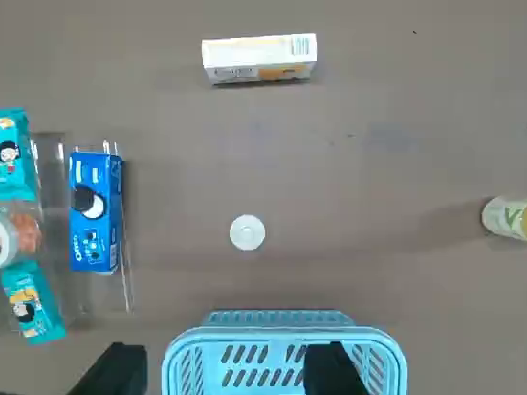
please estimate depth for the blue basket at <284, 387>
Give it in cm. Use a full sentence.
The distance between the lens and the blue basket at <284, 387> is 66.8 centimeters.
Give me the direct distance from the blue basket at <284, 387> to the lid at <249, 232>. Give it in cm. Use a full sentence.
A string stretched from the blue basket at <284, 387> to the lid at <249, 232> would measure 29.0 centimeters.
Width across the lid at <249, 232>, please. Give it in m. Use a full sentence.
Side to side, the width of the lid at <249, 232> is about 0.062 meters.
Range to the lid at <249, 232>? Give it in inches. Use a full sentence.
Measured from the camera, the lid at <249, 232> is 24.8 inches away.
